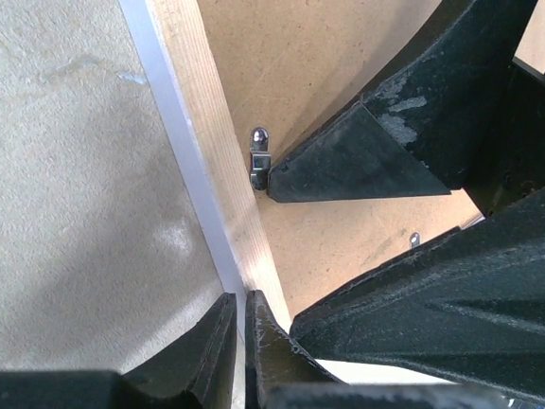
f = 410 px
Q: Approach-axis distance from fingertips to the small metal clip at x=258, y=149, please. Tell me briefly.
A: 4.1 centimetres forward.
Q: Estimate the left/right move needed to align the gripper with the small metal clip at x=258, y=149. Tell me briefly.
A: Approximately 0.6 centimetres to the right.
